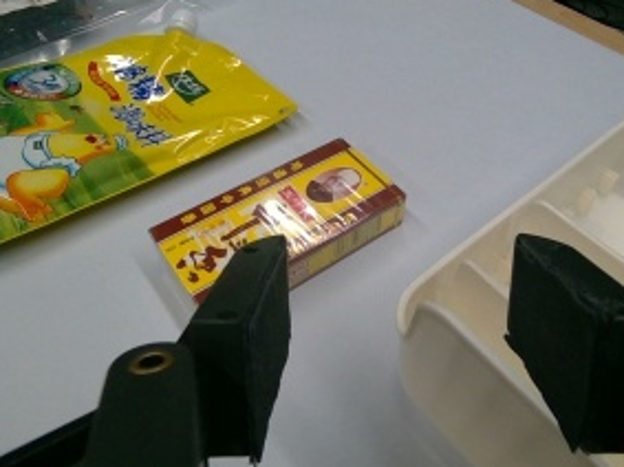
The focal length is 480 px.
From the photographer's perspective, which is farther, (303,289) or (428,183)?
(428,183)

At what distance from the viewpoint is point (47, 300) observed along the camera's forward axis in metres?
0.248

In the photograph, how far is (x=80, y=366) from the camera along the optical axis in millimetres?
227

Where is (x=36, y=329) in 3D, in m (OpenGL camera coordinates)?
(-0.129, -0.045, -0.239)

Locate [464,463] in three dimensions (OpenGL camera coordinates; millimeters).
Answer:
(63, -96, -192)

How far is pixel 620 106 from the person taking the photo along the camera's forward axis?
33.6cm

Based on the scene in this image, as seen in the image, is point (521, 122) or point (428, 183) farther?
point (521, 122)

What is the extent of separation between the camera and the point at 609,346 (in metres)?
0.065

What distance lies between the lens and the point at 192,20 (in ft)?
1.218

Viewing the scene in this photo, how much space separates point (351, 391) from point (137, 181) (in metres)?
0.167

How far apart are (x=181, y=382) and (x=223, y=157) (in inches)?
10.15

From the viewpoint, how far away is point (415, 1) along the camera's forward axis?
0.435m

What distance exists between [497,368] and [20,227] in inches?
9.60

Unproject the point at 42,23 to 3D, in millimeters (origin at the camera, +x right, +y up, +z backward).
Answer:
(-197, 155, -373)

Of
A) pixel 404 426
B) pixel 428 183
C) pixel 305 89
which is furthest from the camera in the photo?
pixel 305 89

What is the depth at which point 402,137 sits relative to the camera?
319mm

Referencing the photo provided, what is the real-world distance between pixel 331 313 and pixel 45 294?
143mm

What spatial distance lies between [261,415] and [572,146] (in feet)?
1.023

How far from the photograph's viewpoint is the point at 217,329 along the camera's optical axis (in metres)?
0.070

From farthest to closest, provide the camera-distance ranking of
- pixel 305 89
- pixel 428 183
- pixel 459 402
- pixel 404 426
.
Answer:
pixel 305 89, pixel 428 183, pixel 404 426, pixel 459 402

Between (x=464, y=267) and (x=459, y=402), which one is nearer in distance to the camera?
(x=459, y=402)

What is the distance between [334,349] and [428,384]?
0.064m

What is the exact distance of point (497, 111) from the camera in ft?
1.098
